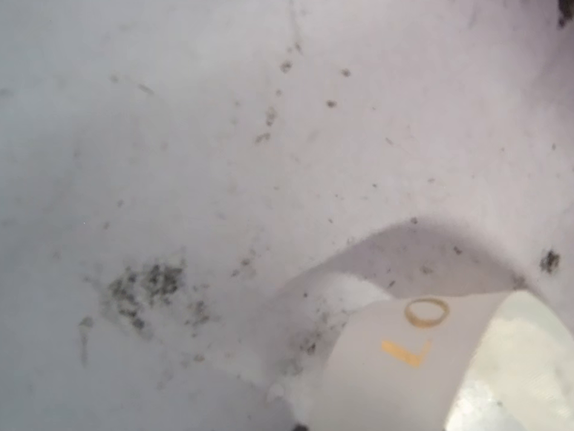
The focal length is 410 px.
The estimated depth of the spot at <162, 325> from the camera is 3.8 inches.
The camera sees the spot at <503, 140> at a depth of 3.7 inches.
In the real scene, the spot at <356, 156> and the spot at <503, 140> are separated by 1.5 inches, point to point.
